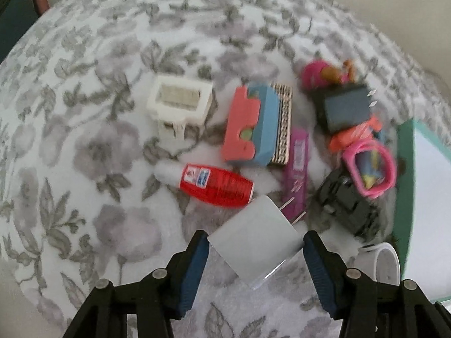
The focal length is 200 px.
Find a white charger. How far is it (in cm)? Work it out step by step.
Position in the image: (257, 243)
Endpoints: (228, 265), (285, 217)
Size in the image = sqrt((285 - 228)^2 + (265 - 217)^2) = 75 px
Actual size ≈ 4.1 cm
Depth = focal length * actual size / size in the image = 200 * 4.1 / 75 = 10.9 cm
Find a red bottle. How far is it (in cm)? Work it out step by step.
Position in the image: (215, 183)
Endpoints: (197, 198), (208, 165)
Size in the image = sqrt((208 - 197)^2 + (198 - 165)^2) = 35 px
Actual size ≈ 2.5 cm
Depth = focal length * actual size / size in the image = 200 * 2.5 / 35 = 14.3 cm
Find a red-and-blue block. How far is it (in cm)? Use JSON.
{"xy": [252, 127], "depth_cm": 14.8}
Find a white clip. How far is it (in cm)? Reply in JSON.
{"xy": [179, 102], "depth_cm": 14.6}
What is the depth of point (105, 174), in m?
0.14
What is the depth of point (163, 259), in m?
0.14
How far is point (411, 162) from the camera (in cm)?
18.1
